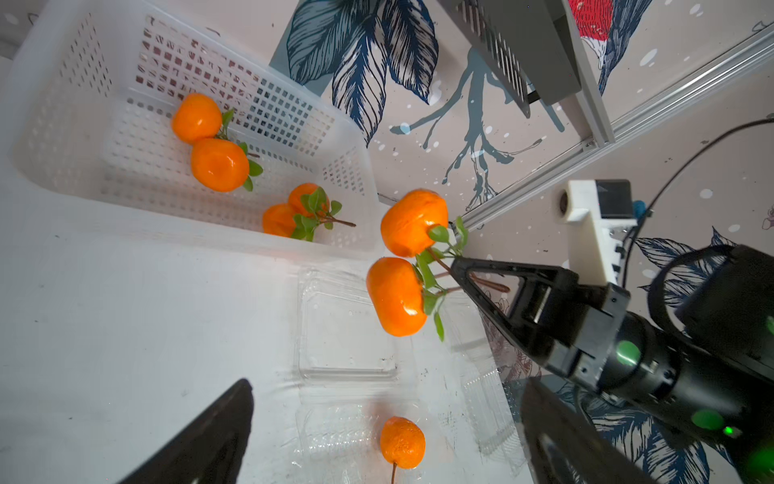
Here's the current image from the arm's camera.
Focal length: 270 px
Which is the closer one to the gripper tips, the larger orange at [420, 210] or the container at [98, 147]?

larger orange

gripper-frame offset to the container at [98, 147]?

30.6 cm to the left, 3.7 cm up, 23.6 cm forward

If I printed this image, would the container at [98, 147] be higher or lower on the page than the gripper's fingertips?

higher

